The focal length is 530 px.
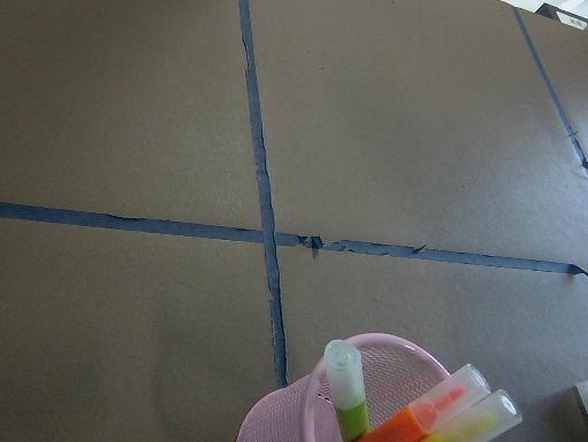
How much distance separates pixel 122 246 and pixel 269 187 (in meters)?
0.121

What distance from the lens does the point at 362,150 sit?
18.23 inches

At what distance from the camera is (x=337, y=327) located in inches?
14.41

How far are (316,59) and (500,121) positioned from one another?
0.217 metres

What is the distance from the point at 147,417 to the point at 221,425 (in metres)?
0.042

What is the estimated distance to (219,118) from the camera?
41.3 cm

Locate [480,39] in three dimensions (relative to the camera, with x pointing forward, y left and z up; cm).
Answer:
(64.4, -22.5, 21.8)

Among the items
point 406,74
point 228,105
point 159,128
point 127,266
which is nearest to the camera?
point 127,266

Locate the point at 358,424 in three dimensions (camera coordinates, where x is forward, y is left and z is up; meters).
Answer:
(0.255, -0.030, -0.095)

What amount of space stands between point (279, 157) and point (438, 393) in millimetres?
225

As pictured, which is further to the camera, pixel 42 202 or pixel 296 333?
pixel 296 333

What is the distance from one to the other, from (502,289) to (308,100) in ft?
0.750

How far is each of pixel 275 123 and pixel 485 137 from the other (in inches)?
9.38

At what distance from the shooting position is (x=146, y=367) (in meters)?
0.301

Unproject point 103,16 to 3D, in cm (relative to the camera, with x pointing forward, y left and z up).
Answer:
(41.4, 15.1, 16.2)

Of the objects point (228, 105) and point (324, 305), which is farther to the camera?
point (228, 105)

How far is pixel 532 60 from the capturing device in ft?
2.206

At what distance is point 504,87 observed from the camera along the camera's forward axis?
61.2cm

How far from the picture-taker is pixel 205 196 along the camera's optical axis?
0.373 m

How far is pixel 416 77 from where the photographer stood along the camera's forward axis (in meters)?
0.550

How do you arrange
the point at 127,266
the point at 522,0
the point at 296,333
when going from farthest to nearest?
the point at 522,0, the point at 296,333, the point at 127,266

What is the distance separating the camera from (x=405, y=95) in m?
0.526

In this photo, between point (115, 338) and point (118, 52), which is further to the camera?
point (118, 52)
